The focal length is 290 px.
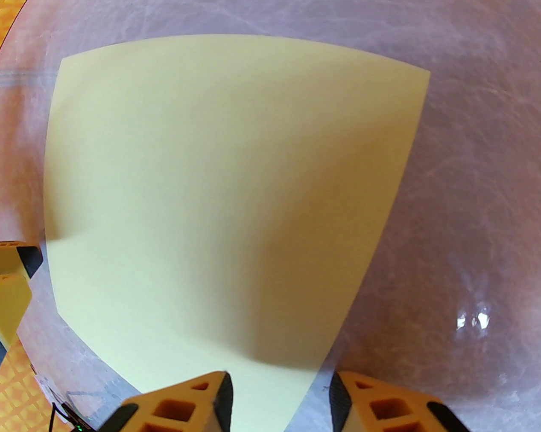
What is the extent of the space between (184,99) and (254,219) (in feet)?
0.15

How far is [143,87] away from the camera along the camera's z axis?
3.64 inches

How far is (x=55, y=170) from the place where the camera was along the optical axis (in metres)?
0.13

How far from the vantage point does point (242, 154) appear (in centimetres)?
8.2

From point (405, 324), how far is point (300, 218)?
43 millimetres

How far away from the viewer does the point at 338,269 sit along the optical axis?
7.7cm

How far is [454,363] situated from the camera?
0.215 feet

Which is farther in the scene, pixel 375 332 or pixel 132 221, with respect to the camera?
pixel 132 221

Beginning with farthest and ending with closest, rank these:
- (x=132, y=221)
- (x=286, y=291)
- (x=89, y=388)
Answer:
(x=89, y=388) → (x=132, y=221) → (x=286, y=291)

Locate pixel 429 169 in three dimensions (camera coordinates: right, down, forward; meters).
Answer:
(0.039, -0.012, 0.062)

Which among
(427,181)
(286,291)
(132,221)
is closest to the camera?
(427,181)

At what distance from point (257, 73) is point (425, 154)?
51mm

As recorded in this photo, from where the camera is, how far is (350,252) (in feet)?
0.24

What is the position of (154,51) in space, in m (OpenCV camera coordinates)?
(-0.044, -0.064, 0.088)

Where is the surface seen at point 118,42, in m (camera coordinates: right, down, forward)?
(-0.069, -0.080, 0.095)

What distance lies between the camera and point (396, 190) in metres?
0.07

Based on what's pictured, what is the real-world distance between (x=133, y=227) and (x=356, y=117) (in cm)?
9.2

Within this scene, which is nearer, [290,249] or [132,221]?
[290,249]

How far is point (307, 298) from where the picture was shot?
0.270ft

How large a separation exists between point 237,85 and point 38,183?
0.17 metres

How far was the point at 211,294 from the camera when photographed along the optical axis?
96 mm

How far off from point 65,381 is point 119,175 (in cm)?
32.6

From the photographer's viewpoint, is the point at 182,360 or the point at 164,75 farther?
the point at 182,360
